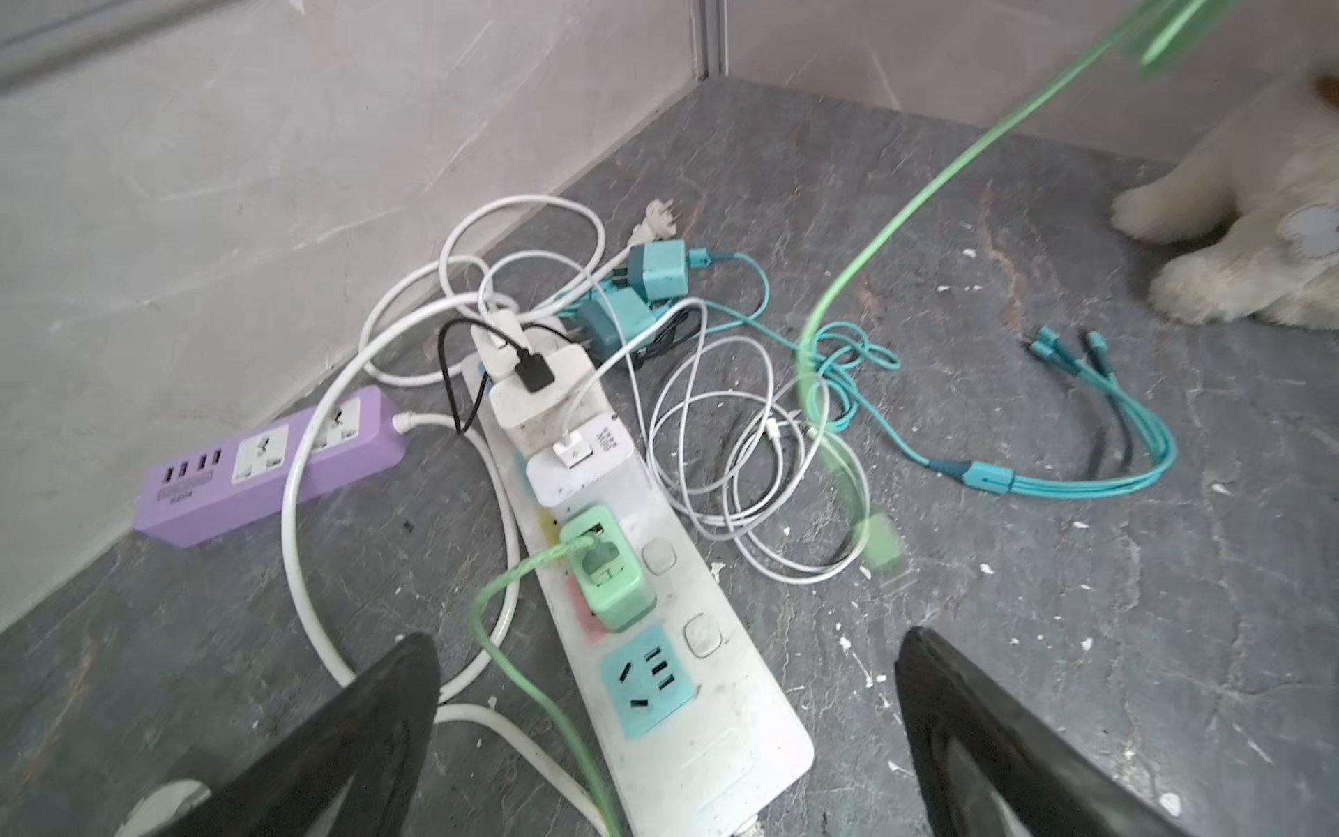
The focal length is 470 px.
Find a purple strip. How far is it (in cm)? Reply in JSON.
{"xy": [267, 464], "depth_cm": 31.0}
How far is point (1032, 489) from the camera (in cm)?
25.6
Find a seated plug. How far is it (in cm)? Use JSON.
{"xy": [609, 579], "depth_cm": 19.4}
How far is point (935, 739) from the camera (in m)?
0.081
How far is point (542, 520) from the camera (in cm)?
26.2
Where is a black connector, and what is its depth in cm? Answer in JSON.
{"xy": [534, 374], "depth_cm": 23.5}
